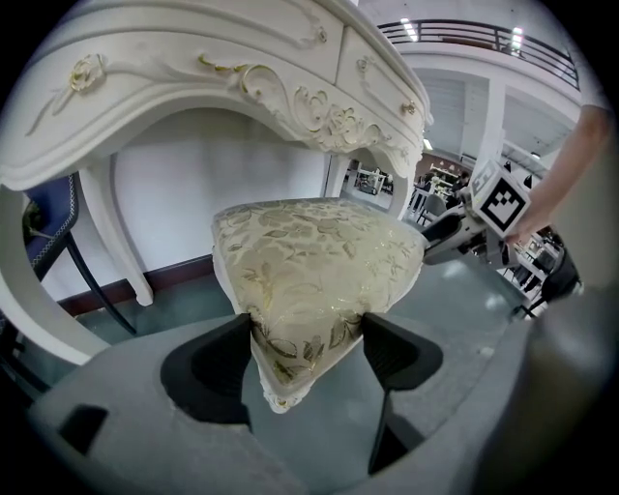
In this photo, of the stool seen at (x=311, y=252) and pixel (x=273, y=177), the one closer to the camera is the stool seen at (x=311, y=252).
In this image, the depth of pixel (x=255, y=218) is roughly 134 millimeters.
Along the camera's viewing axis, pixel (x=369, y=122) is 195 millimeters out.
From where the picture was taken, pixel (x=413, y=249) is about 143 millimeters away.
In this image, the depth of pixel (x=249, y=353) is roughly 74 millimeters.
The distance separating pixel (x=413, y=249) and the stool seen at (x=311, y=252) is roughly 119 millimeters.
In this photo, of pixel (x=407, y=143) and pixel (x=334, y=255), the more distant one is pixel (x=407, y=143).
